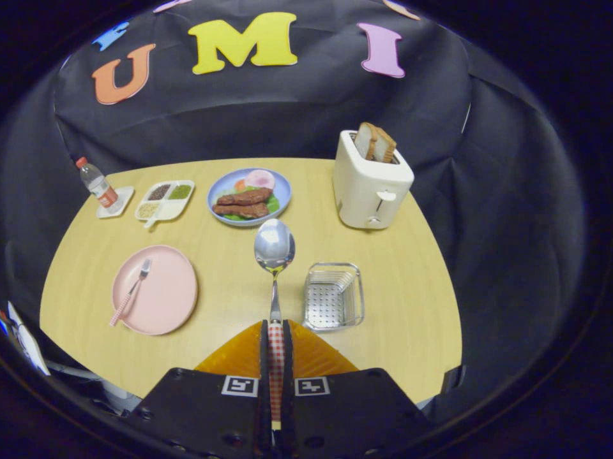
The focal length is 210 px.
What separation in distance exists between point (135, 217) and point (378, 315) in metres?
0.642

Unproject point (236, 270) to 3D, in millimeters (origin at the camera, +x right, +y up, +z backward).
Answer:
(-128, -88, -358)

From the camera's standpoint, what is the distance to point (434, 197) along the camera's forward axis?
84.2 centimetres

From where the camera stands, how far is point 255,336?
4.37 inches

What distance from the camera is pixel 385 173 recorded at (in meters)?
0.325

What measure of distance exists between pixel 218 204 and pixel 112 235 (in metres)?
0.334

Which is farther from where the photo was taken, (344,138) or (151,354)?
(344,138)

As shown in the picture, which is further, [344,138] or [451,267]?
[451,267]

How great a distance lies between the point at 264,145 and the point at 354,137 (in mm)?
358

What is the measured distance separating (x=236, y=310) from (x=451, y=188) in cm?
94.0

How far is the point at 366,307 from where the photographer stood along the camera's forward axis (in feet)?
1.081

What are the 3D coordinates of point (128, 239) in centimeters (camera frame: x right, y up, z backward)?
(-43.6, -2.6, -36.7)

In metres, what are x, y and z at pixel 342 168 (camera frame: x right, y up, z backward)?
(0.082, 0.152, -0.429)

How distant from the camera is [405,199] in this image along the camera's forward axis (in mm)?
550

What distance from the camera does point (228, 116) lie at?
54.7cm

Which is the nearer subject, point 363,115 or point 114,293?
point 114,293

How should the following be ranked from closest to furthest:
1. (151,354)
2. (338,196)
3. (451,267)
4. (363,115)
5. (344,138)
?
(151,354), (344,138), (338,196), (363,115), (451,267)

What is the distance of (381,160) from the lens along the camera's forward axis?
37.3 centimetres

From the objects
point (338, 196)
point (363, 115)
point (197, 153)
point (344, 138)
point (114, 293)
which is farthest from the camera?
point (197, 153)

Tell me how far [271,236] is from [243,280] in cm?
21.1

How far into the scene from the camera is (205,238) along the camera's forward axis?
1.312ft

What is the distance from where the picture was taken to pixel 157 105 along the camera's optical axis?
0.430m

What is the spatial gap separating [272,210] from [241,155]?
1.272ft
